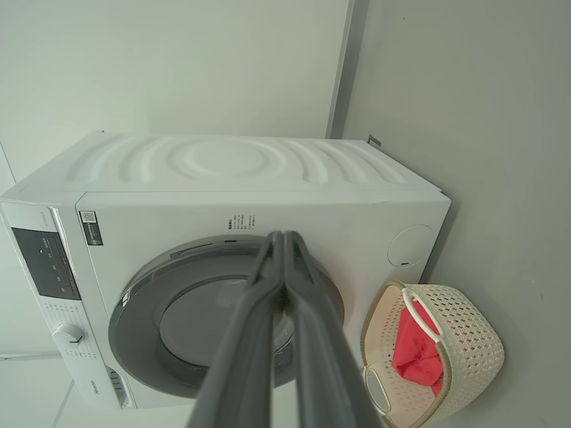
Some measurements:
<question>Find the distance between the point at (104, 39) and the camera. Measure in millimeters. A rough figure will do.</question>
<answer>713 mm</answer>
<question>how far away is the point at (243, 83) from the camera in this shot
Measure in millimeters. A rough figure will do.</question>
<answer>839 mm</answer>
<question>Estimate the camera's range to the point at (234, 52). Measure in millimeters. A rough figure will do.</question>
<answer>796 mm</answer>
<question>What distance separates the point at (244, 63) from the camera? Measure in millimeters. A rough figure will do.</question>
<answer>817 mm</answer>
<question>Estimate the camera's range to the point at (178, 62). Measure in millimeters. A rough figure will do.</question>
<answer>775 mm</answer>
